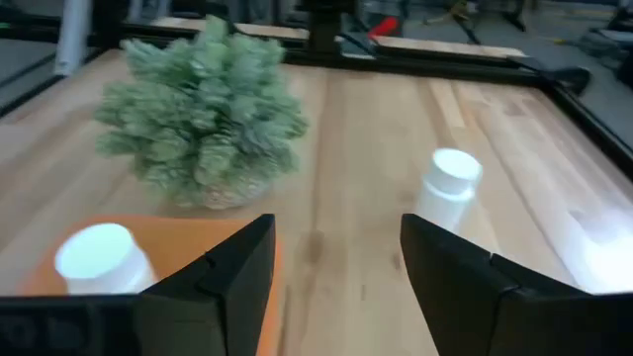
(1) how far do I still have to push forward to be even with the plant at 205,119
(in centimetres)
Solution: Looks like 11.0cm.
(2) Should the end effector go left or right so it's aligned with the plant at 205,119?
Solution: Left.
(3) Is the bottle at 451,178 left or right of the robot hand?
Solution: Hmm, right.
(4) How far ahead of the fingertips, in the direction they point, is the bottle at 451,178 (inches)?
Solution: Approximately 5.2in.
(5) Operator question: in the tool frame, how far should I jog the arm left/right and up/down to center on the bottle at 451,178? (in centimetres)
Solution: Move 9.3cm right and 3.1cm down.
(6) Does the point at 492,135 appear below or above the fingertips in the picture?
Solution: The point at 492,135 appears above the fingertips in the picture.
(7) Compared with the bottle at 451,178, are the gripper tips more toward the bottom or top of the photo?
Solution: The gripper tips are closer to the bottom edge than the bottle at 451,178.
